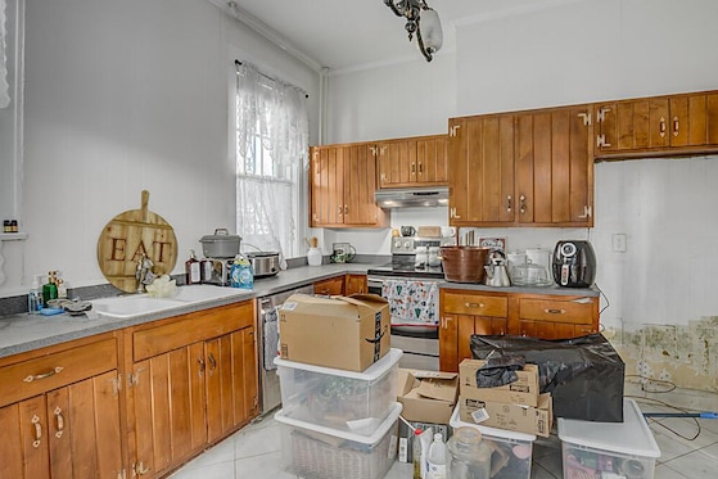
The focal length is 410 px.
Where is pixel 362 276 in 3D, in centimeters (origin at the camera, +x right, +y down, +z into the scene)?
(4, 34, 382)

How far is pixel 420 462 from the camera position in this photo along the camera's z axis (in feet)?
7.05

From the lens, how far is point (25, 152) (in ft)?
7.07

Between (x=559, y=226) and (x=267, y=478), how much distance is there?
2.54 m

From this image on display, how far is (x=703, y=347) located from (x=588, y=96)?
2056 millimetres

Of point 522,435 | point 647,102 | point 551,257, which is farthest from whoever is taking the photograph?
point 551,257

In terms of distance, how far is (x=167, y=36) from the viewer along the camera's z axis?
9.53 ft

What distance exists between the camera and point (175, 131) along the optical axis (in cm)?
298

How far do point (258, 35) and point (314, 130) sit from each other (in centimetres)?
117

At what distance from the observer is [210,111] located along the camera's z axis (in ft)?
10.7

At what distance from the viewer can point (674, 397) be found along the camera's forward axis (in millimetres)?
2939

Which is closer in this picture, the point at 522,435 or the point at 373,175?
the point at 522,435

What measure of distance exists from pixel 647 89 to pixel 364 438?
10.4ft

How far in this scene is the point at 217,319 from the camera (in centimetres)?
248

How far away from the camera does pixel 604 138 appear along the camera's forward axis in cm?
283

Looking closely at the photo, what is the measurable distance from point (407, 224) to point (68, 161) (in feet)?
9.50

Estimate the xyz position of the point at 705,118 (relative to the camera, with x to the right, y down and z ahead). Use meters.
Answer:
(2.29, -0.80, 2.57)

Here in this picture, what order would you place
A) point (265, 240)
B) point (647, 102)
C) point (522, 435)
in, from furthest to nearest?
point (265, 240) > point (647, 102) > point (522, 435)

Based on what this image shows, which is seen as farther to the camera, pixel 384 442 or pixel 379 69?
pixel 379 69

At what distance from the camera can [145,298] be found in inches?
101

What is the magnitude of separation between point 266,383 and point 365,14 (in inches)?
120

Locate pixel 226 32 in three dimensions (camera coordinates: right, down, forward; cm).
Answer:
(-108, -170, 338)

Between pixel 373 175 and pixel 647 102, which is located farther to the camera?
pixel 373 175
